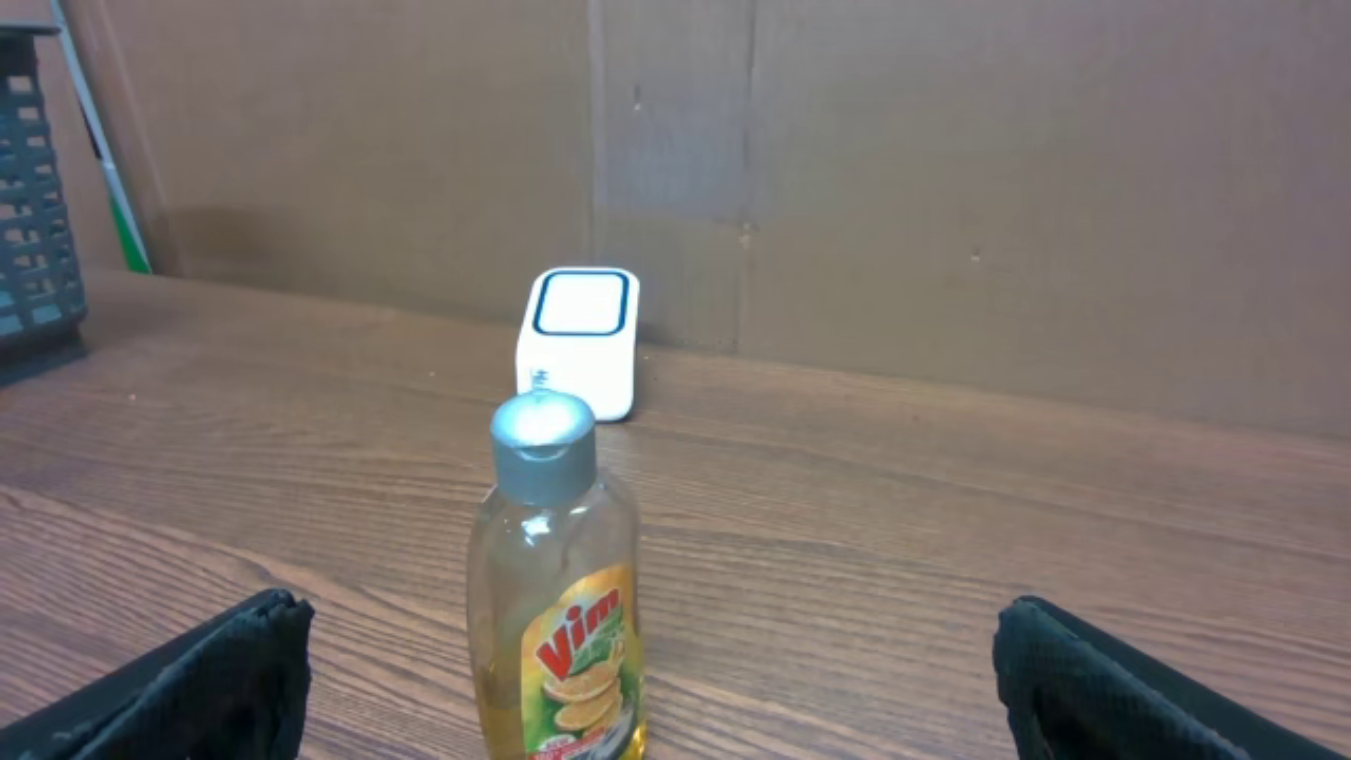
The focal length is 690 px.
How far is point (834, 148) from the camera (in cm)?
55.7
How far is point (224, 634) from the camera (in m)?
0.08
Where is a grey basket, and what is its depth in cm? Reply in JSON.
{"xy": [39, 271], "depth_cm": 57.6}
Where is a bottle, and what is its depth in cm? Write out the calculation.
Pixel: (556, 636)
Endpoints: (470, 578), (637, 573)
Span in pixels = sqrt((637 - 470)**2 + (578 - 573)**2) = 167 px
Actual span ~ 5.5 cm
Distance = focal length * actual span / span in pixels = 690 * 5.5 / 167 = 22.7 cm
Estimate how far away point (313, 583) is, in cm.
36.9
